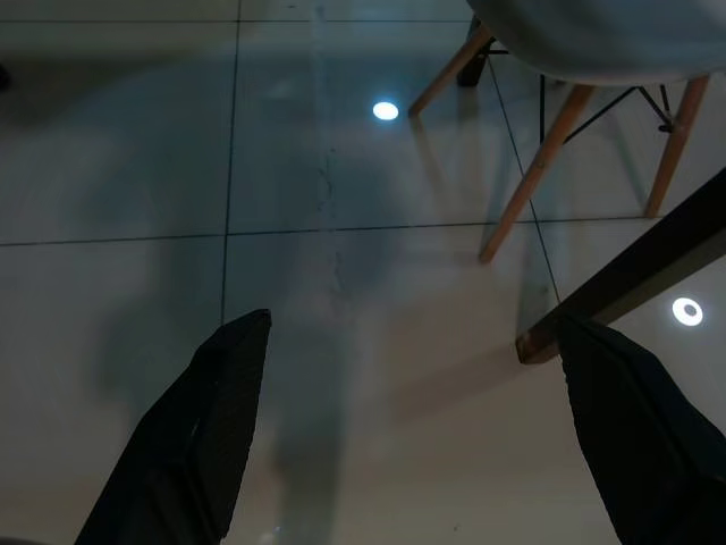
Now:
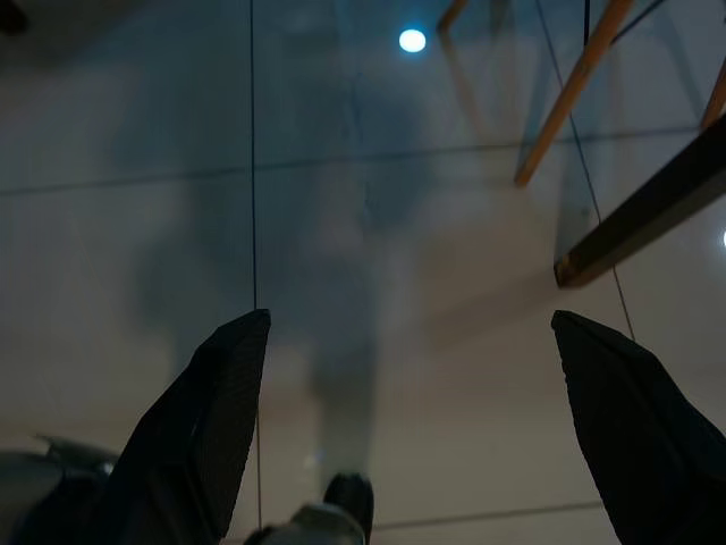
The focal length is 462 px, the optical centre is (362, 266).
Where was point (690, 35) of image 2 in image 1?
[632, 135]
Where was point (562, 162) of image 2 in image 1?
[522, 242]
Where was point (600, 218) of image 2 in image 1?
[559, 298]
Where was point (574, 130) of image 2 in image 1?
[534, 213]
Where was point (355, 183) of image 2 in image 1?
[326, 253]
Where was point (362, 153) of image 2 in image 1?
[334, 225]
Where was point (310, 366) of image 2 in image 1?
[272, 438]
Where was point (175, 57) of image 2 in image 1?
[157, 123]
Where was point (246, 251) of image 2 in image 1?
[214, 316]
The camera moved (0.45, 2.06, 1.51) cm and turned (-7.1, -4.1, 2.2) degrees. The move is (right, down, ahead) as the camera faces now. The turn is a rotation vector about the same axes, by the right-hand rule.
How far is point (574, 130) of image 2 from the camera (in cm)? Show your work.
Same point in image 1: (534, 213)
Lens distortion: small
With the camera's turn undone = (534, 213) rotated by (7.1, 4.1, -2.2) degrees = (574, 144)
Shift in y = 144 - 130 = 14 px
Pixels from centre = 144 - 266 = -122 px
Depth = (focal length · move down - pixels from centre · move ahead) / shift = (462 · 2.06 - (-122) · 1.51) / 14 = (951.72 - (-184.22)) / 14 = 1135.94 / 14 = 81.1 cm
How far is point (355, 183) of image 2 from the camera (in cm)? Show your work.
Same point in image 1: (326, 253)
Lens distortion: small
With the camera's turn undone = (326, 253) rotated by (7.1, 4.1, -2.2) degrees = (357, 196)
Shift in y = 196 - 183 = 13 px
Pixels from centre = 196 - 266 = -70 px
Depth = (focal length · move down - pixels from centre · move ahead) / shift = (462 · 2.06 - (-70) · 1.51) / 13 = (951.72 - (-105.7)) / 13 = 1057.42 / 13 = 81.3 cm
